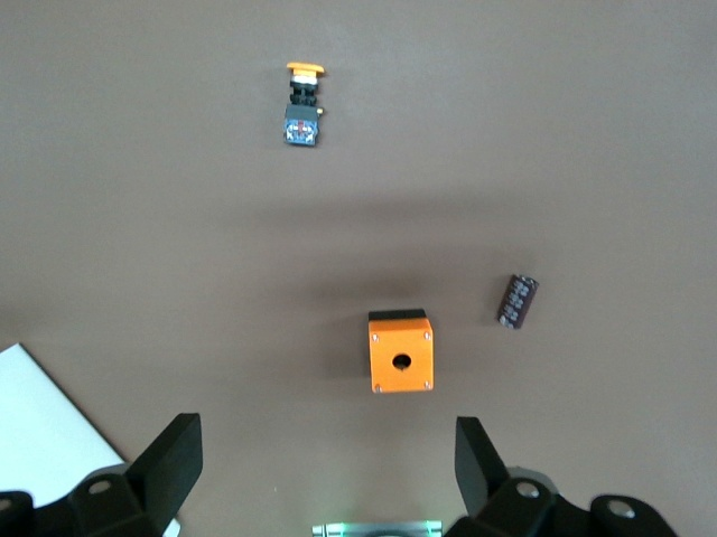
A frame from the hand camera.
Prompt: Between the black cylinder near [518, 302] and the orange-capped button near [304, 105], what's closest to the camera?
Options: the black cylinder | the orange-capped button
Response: the orange-capped button

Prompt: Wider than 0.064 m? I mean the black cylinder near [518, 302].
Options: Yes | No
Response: No

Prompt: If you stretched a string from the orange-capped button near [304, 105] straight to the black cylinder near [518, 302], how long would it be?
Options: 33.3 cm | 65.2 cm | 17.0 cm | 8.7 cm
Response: 33.3 cm

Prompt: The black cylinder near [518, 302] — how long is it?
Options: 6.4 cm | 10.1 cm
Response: 6.4 cm

